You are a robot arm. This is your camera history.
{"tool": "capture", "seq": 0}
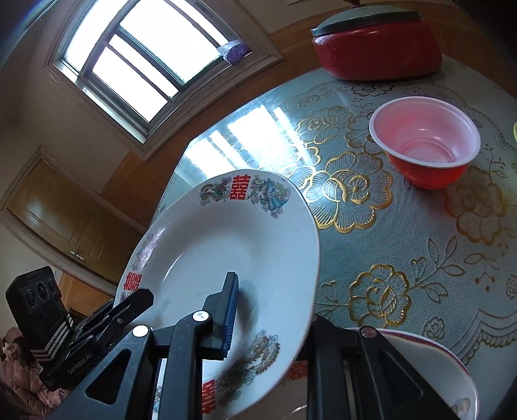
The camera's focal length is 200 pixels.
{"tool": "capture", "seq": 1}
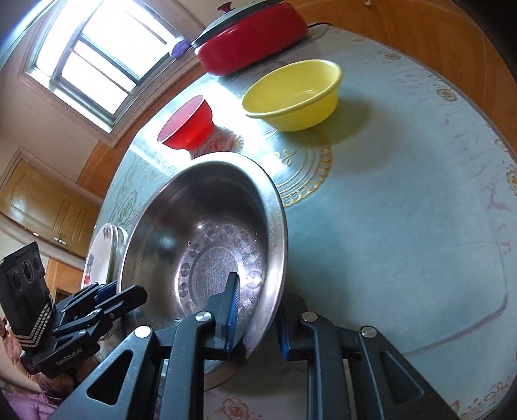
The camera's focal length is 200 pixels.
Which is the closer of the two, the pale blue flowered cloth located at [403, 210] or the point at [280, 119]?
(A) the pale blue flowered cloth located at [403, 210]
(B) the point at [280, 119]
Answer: A
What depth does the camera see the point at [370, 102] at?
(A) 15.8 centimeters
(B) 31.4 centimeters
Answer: A
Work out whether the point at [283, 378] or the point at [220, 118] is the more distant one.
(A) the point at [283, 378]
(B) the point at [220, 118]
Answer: B
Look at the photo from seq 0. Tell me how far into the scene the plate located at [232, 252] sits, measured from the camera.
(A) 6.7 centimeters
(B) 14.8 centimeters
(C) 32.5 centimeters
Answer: B
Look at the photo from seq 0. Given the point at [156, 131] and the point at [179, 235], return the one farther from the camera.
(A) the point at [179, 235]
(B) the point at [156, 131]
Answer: B
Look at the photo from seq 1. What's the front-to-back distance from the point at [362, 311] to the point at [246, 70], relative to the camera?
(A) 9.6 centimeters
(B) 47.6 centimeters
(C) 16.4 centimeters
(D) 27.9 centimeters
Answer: D
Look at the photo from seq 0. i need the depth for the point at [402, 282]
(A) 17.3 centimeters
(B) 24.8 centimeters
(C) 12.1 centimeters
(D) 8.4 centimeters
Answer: C
